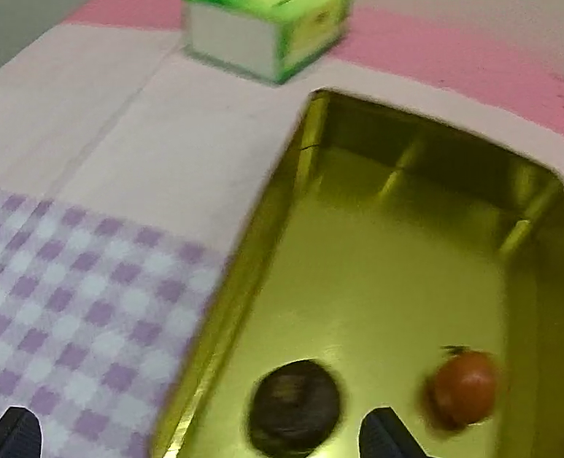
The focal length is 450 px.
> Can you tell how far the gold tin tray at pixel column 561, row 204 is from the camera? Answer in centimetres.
24.7 centimetres.
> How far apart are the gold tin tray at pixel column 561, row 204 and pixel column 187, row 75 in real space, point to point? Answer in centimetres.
30.0 centimetres.
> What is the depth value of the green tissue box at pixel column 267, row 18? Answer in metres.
0.320 metres.
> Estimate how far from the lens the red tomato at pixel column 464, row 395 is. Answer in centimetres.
18.0 centimetres.
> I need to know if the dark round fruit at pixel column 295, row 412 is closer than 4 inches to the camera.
No.
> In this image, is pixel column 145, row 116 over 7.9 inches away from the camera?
Yes.
